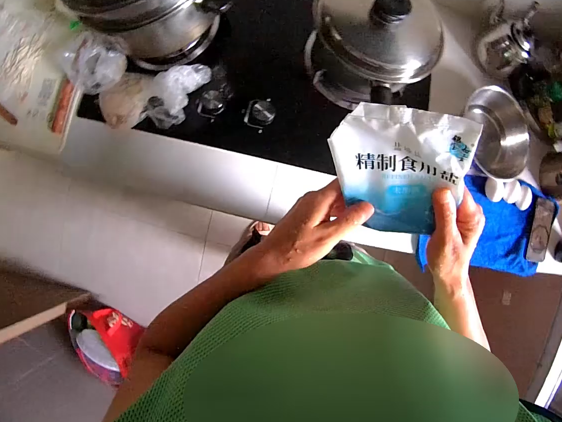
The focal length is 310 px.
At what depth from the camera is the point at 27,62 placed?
524 millimetres

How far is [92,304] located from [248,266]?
1.301 meters

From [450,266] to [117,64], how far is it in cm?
61.6

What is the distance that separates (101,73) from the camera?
460mm

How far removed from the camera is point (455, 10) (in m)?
0.508

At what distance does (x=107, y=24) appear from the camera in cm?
36.6

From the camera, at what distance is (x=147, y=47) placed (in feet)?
1.513

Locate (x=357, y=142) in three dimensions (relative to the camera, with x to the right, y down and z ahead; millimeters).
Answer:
(63, -55, 242)

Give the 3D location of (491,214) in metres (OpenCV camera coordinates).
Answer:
(0.455, 0.021, 0.558)

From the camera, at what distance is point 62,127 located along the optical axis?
20.87 inches

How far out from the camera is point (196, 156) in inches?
21.79

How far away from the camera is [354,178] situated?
0.269 metres

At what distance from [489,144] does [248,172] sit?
20.44 inches

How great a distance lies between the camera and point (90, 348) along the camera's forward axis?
1001 millimetres

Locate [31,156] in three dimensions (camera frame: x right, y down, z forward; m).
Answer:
(-0.623, -0.113, 0.570)
